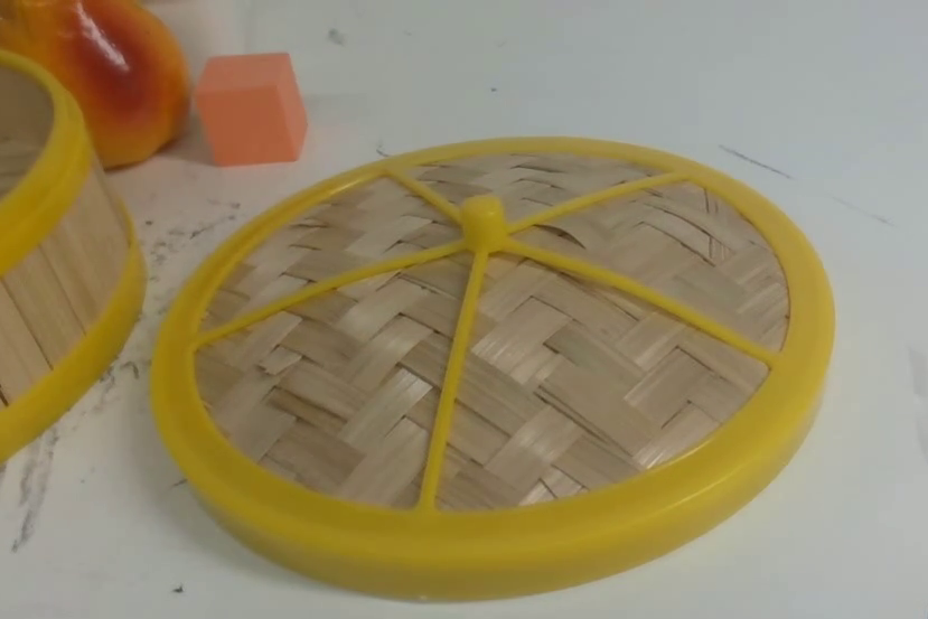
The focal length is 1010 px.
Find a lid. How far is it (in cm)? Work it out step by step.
Location: (496, 348)
Endpoints: (156, 399), (830, 338)
Apparent size = √((830 - 156)² + (399 - 338)²) = 677 px
Real size ≈ 20.8 cm
Distance = focal length × real size / apparent size = 1010 × 20.8 / 677 = 31.0 cm
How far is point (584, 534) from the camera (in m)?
0.262
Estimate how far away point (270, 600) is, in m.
0.281
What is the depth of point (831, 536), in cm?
28.4
